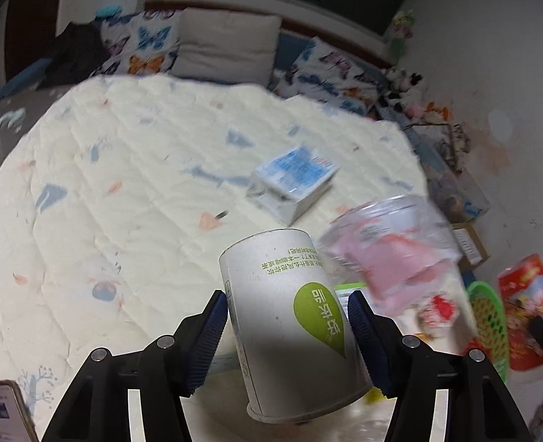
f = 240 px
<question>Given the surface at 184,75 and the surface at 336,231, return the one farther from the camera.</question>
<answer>the surface at 184,75</answer>
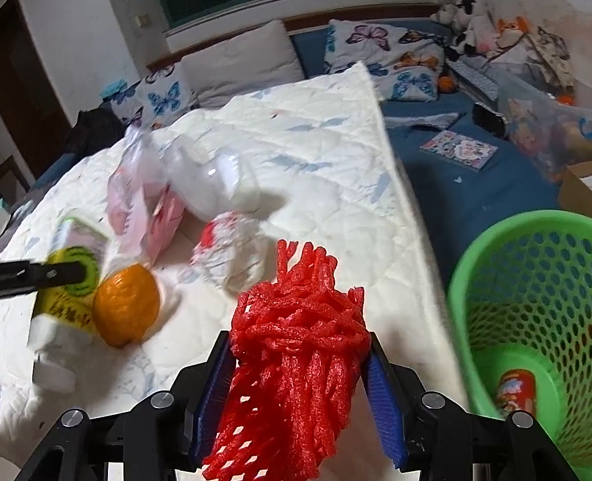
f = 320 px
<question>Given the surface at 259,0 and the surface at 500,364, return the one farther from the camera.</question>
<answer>the surface at 259,0</answer>
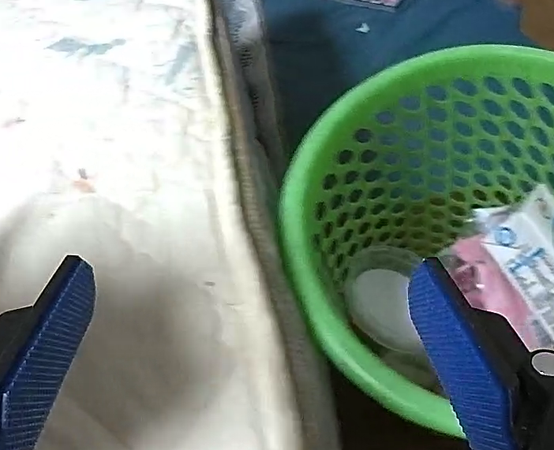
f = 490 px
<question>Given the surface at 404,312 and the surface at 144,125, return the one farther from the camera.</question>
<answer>the surface at 404,312</answer>
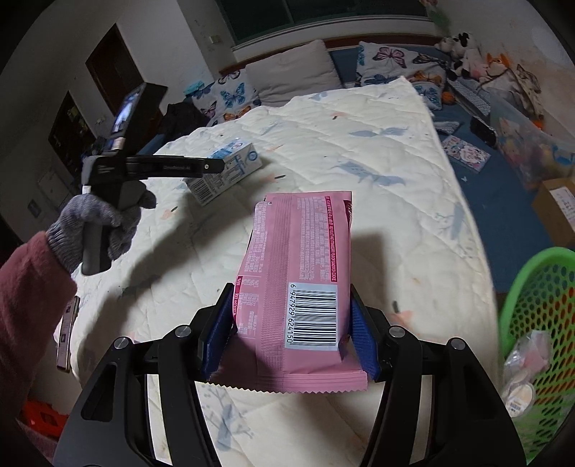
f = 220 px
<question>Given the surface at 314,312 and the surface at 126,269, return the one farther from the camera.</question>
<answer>the surface at 126,269</answer>
